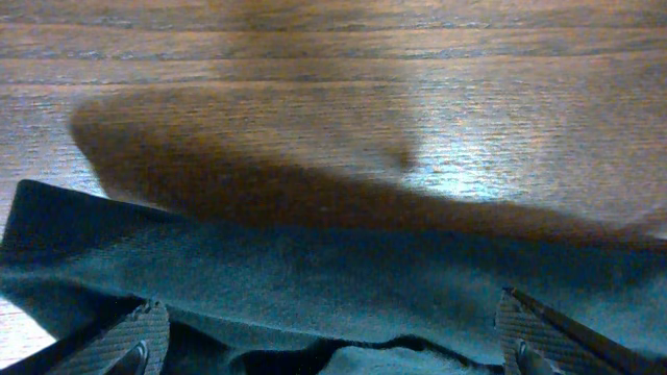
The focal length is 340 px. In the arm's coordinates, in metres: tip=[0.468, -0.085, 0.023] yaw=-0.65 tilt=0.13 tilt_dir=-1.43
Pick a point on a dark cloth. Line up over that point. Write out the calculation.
Dark cloth: pixel (293, 300)
Spot straight below the gripper: (329, 291)
Gap right in the image: about -0.011 m
Gap up in the image: about -0.002 m
Image right, in the arm's axes = (cos(yaw), sin(yaw)) = (cos(-0.65), sin(-0.65)) = (0.796, -0.605)
Image up, in the arm's axes = (-sin(yaw), cos(yaw)) = (0.605, 0.796)
Move = gap right * image right + gap up * image up = -0.011 * (0.796, -0.605) + (-0.002) * (0.605, 0.796) = (-0.010, 0.005) m
Goal = tip + move = (0.468, -0.085) + (-0.010, 0.005) = (0.458, -0.080) m
Length of the move = sqrt((-0.010)^2 + 0.005^2) = 0.011 m
Lined up already (within 0.02 m)? 0.011 < 0.02, so yes
